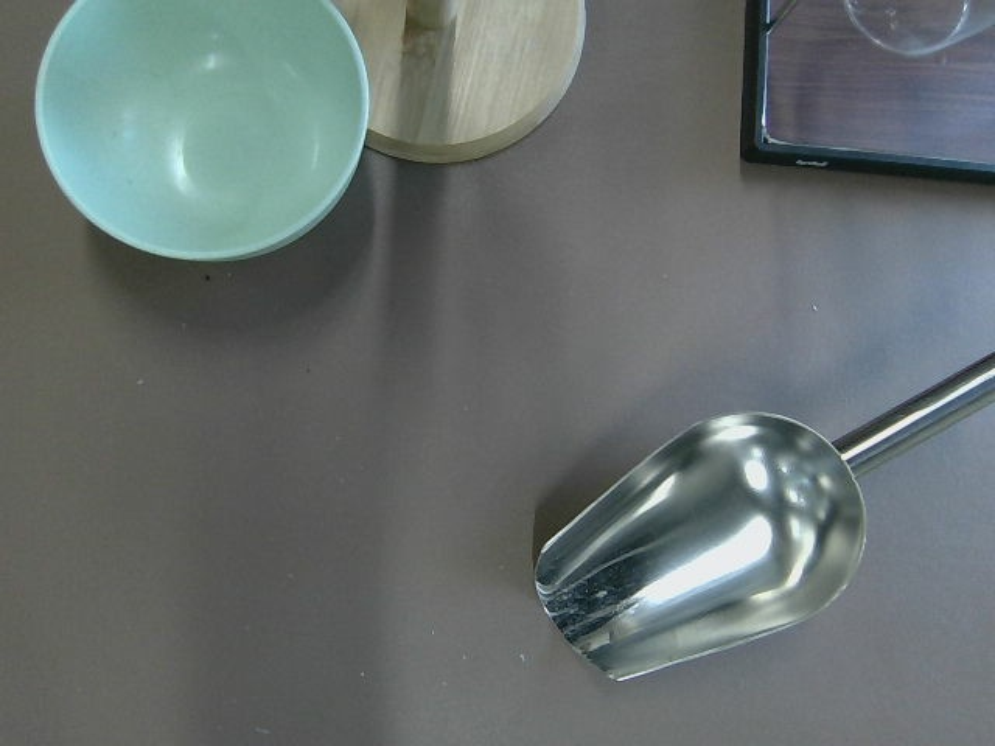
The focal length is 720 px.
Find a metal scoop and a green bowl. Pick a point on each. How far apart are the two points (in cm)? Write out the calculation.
Metal scoop: at (731, 536), depth ≈ 35.3 cm
Green bowl: at (202, 125), depth ≈ 38.8 cm
Gap in the image plane ≈ 34.9 cm
Depth gap = 38.8 - 35.3 = 3.5 cm
Distance = √(gap in the image plane² + depth gap²) = √(34.9² + 3.5²) = 35.1 cm
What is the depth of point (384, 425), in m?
0.378
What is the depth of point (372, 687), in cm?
36.4
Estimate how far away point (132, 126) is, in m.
0.375
